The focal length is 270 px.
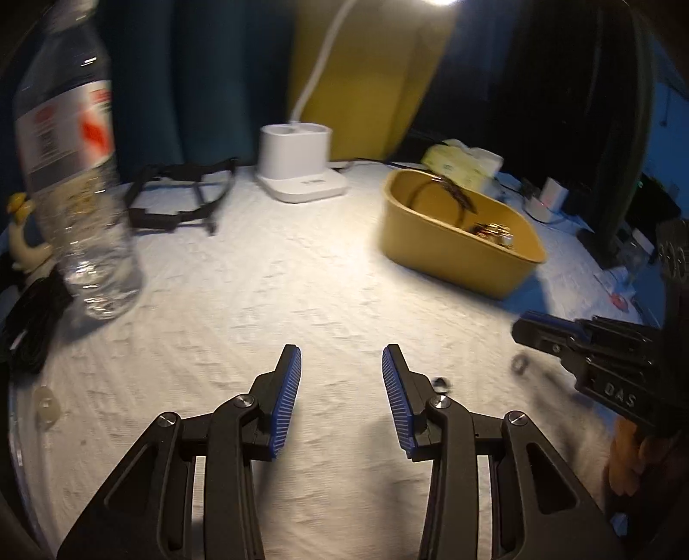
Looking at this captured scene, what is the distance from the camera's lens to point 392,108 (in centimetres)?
34.6

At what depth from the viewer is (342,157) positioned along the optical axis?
0.396 meters

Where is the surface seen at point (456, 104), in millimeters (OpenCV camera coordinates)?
(390, -604, 694)

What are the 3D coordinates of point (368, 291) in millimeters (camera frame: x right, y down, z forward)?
(21, 7, 201)

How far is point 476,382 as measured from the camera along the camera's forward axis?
6.05 inches

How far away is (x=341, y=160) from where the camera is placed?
1.312 ft

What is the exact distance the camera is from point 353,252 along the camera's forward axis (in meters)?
0.233

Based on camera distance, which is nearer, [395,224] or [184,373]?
[184,373]

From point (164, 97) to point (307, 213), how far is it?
0.250 m

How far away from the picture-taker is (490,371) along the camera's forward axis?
0.161 metres

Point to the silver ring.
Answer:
[520,363]

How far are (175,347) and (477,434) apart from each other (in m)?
0.161

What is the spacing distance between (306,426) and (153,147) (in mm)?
372

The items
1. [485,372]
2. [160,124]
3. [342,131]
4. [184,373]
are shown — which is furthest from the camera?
[342,131]

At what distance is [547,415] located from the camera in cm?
13.4

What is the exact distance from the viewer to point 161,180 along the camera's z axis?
0.919 ft

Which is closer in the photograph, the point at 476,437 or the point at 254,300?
the point at 476,437

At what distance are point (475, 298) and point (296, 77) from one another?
35.6 centimetres

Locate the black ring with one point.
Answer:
(440, 384)
